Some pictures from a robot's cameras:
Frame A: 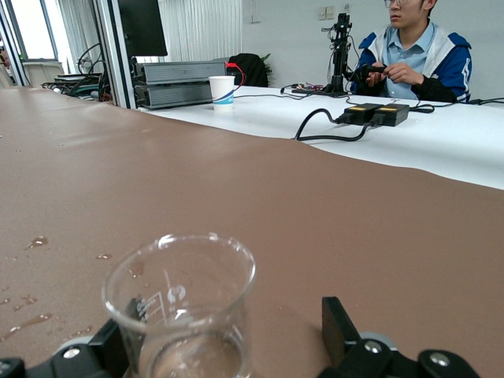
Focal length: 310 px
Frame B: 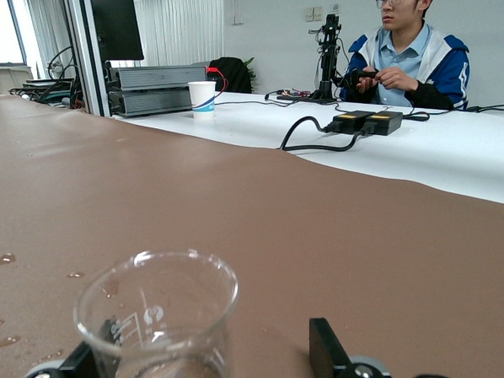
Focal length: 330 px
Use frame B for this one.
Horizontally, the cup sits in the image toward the left.
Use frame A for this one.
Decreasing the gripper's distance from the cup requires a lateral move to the left.
